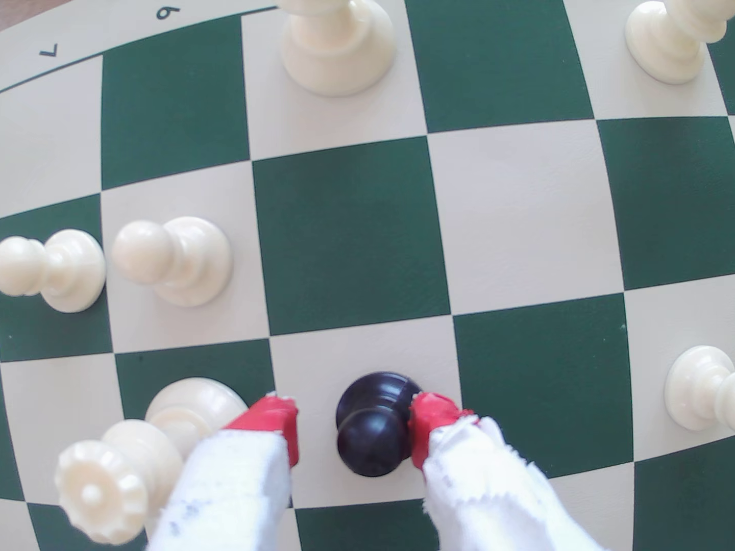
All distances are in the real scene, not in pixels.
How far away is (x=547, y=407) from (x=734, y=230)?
0.198ft

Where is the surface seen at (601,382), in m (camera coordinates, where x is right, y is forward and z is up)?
(0.049, 0.122, -0.022)

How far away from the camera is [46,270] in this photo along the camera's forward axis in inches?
4.46

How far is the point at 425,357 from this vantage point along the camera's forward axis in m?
0.125

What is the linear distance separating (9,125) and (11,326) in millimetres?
53

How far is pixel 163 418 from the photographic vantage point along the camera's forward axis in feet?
0.381

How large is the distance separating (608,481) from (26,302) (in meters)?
0.141

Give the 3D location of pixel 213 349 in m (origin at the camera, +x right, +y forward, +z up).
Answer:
(-0.032, 0.128, -0.016)

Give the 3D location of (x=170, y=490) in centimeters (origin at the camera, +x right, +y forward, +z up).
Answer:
(-3.1, 9.1, -3.4)

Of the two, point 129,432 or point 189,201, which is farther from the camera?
point 189,201

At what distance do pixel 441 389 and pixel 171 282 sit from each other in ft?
0.188

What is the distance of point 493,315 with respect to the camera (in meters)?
0.124

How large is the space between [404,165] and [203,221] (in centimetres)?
4.3

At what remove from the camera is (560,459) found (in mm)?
122

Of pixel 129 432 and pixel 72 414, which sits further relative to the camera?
pixel 72 414

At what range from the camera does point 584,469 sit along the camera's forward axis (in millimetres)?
121

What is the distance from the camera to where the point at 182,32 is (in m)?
0.132

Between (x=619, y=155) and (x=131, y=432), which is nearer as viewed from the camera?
(x=131, y=432)

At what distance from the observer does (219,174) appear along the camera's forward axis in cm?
13.0

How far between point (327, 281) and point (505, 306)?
0.119 feet

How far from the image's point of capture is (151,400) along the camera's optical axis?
0.424 ft
